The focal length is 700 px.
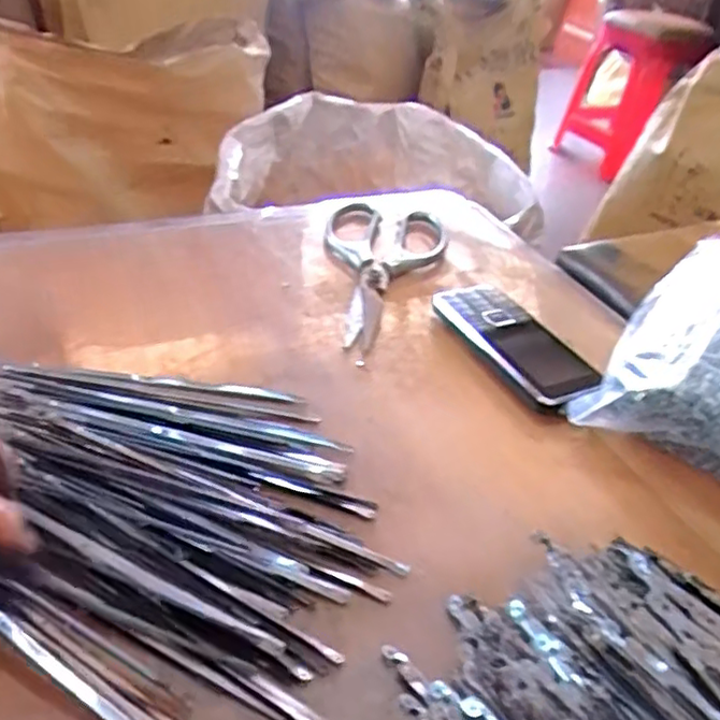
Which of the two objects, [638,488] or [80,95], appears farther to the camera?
[80,95]

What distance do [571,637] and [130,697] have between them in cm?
16.2

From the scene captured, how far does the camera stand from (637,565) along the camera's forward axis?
0.291 metres

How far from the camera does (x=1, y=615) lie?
26.0cm

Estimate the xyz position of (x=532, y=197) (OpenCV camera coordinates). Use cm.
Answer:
(17.4, -16.4, 70.3)

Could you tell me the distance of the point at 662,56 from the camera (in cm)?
250.1

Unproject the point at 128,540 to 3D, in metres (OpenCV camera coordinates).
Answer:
(-0.098, 0.077, 0.297)

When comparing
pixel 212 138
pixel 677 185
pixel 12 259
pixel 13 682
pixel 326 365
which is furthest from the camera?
pixel 677 185

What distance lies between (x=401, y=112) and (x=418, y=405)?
0.619 metres

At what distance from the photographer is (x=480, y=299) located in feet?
1.550

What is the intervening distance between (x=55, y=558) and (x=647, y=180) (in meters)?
1.559

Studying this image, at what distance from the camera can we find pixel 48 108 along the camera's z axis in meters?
0.803

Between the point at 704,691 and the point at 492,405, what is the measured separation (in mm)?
198

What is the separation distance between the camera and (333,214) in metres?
0.594

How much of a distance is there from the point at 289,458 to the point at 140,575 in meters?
0.095

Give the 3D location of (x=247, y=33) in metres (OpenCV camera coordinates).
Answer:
(-0.159, -0.462, 0.989)

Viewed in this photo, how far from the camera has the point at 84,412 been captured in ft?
1.153

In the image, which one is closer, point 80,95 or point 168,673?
point 168,673

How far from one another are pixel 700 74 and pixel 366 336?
4.636 ft

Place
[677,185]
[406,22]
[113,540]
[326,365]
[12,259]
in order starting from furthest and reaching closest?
1. [406,22]
2. [677,185]
3. [12,259]
4. [326,365]
5. [113,540]

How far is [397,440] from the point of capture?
1.248 ft

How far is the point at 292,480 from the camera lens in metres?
0.341

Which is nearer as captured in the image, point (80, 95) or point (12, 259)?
point (12, 259)
